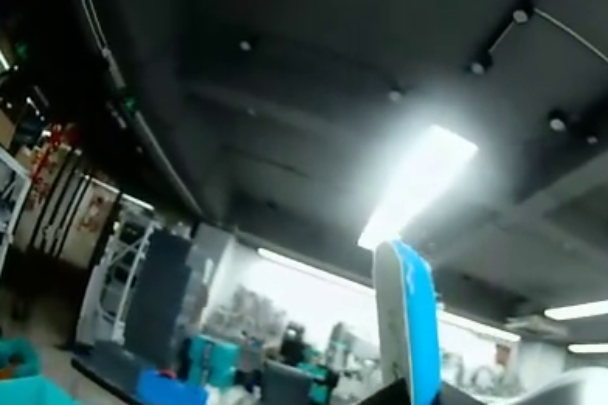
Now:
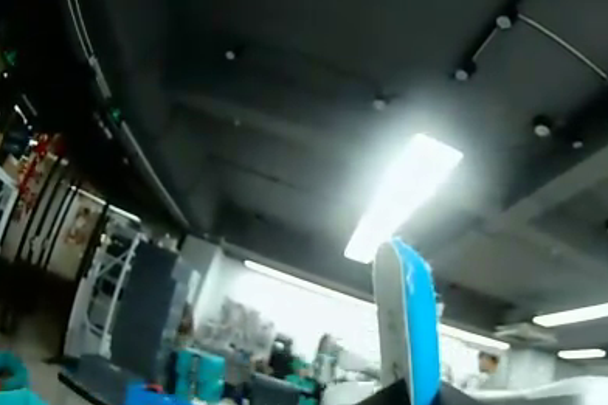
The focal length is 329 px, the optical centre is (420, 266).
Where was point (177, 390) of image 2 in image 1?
[190, 376]
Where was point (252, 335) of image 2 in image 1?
[264, 324]
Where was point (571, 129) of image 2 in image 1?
[586, 124]
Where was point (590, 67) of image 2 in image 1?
[606, 63]
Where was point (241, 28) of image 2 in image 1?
[255, 20]
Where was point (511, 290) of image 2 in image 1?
[523, 283]
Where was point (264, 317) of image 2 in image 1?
[276, 305]
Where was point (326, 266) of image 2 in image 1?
[339, 255]
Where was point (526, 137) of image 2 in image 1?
[541, 131]
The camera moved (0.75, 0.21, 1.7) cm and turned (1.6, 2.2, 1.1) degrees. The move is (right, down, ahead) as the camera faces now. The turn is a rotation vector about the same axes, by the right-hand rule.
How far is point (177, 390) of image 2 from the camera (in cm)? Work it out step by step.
Match in image 1: (190, 376)
Lens distortion: too large to triangulate
Depth by eye: about 139.9 cm
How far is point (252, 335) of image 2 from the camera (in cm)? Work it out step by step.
Match in image 1: (264, 324)
Lens distortion: too large to triangulate
Depth by eye: about 478.1 cm
